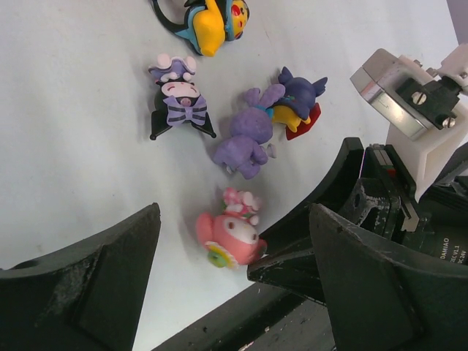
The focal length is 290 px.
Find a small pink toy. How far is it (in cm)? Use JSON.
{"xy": [229, 238], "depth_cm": 20.5}
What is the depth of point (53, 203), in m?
0.182
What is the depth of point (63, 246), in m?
0.181
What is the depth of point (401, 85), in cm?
13.3
